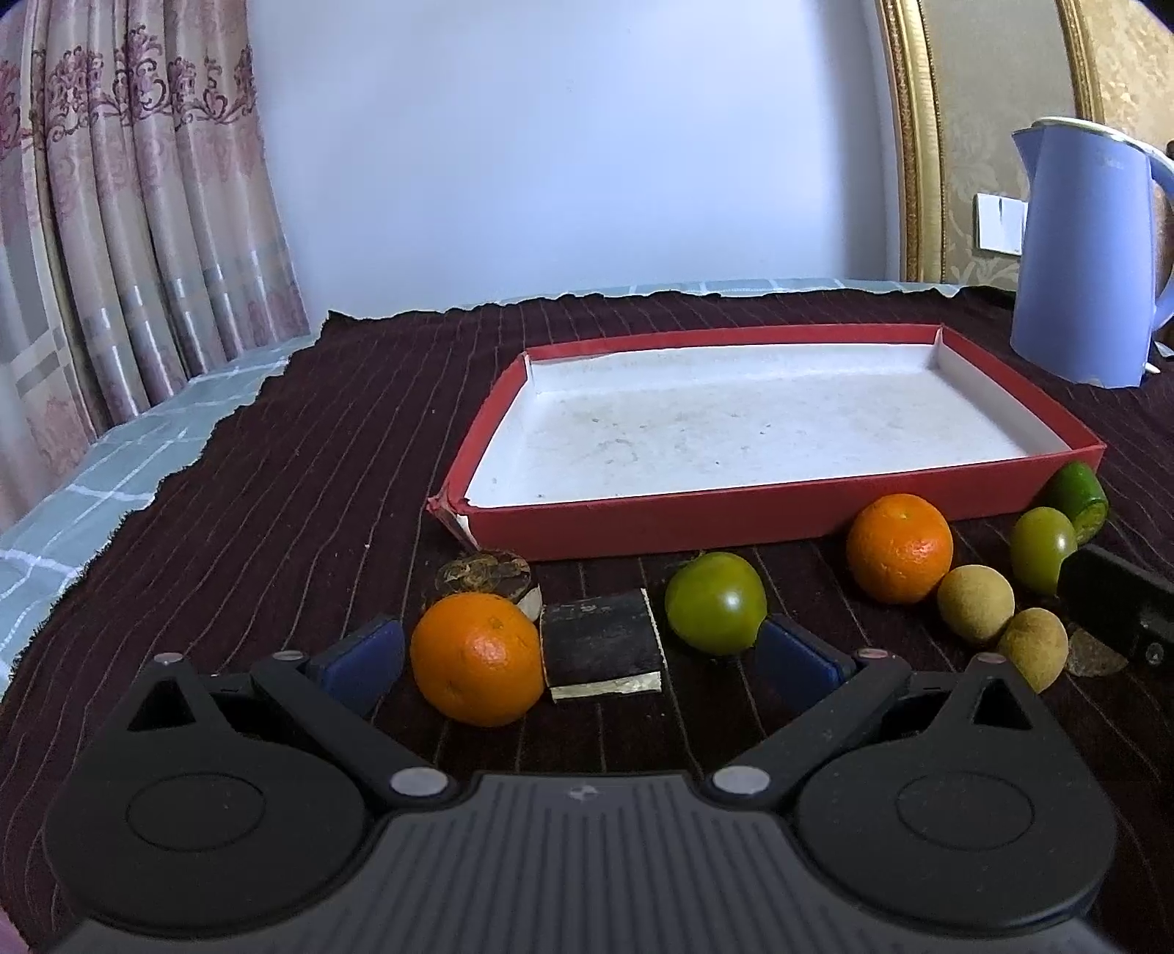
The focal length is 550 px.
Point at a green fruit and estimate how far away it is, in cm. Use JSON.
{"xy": [716, 602], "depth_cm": 16.3}
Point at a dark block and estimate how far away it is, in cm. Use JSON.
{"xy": [602, 646], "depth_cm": 15.1}
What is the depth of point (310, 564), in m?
0.241
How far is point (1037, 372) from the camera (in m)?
0.329
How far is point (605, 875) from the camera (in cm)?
4.5
